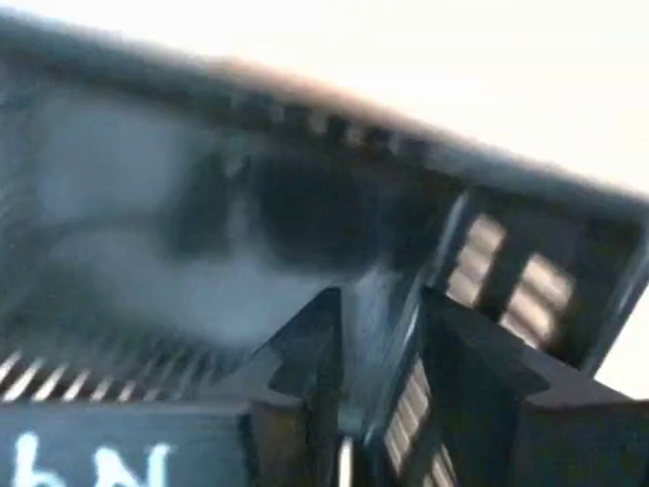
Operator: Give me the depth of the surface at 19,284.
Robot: About 5.7 inches.
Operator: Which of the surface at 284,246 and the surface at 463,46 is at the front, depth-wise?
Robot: The surface at 463,46.
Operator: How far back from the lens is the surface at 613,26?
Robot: About 4.1 inches.
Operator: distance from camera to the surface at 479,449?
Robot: About 2.8 inches.
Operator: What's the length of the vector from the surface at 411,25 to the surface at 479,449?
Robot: About 3.7 inches.
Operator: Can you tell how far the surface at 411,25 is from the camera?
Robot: About 4.2 inches.
